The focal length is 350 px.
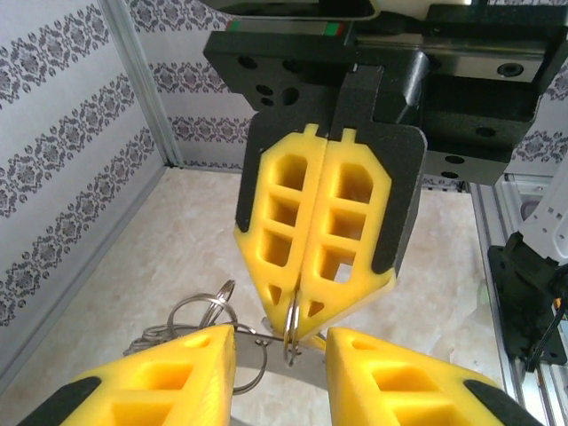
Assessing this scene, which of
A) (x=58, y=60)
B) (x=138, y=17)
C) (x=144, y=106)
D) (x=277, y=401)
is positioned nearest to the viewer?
(x=277, y=401)

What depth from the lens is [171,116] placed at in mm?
862

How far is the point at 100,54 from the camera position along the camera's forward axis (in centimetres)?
69.2

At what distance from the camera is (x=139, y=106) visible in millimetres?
823

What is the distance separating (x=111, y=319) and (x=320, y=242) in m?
0.60

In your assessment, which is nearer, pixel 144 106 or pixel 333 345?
pixel 333 345

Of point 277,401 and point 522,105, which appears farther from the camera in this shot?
point 277,401

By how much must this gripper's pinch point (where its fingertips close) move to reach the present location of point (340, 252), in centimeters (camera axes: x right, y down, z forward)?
(1.8, -2.3, 0.9)

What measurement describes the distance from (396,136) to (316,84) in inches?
1.42

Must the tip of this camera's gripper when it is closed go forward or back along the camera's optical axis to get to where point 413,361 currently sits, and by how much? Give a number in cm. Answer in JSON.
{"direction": "back", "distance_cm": 2.2}

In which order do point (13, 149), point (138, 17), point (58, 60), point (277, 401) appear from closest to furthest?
point (277, 401) < point (13, 149) < point (58, 60) < point (138, 17)

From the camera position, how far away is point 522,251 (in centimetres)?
45.4

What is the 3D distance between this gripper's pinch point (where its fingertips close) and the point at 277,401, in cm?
44.0

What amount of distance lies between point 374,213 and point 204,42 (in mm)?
726

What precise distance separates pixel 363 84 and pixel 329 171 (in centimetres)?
2.5

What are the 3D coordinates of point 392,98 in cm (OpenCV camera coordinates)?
(3.0, -3.1, 9.2)

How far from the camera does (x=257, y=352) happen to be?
0.12m

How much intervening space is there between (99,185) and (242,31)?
2.351 ft

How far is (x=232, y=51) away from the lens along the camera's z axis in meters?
0.11

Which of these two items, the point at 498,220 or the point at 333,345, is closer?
the point at 333,345

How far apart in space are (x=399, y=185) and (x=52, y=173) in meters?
0.69

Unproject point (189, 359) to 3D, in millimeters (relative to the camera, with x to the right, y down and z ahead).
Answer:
(-18, 30, 72)

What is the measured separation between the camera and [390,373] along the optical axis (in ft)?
0.24

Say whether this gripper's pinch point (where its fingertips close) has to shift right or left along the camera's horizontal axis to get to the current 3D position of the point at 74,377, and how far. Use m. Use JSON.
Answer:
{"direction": "left", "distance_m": 0.314}

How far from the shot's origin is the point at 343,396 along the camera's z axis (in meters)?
0.07

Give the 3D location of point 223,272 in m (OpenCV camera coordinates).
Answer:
(-0.101, 0.103, 0.641)

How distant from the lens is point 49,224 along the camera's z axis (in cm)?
62.8
